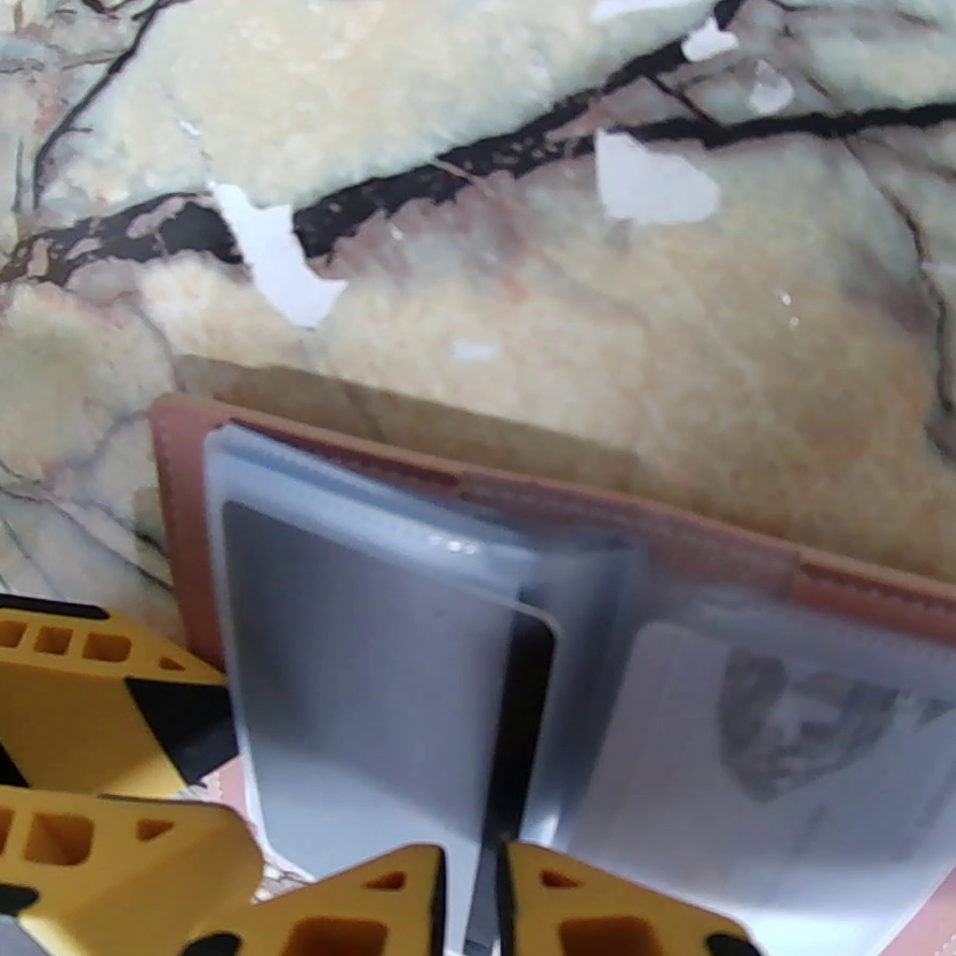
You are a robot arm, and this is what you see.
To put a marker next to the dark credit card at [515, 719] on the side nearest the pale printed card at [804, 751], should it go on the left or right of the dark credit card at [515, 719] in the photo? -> right
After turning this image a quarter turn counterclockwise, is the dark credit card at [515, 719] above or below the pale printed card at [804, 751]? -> below
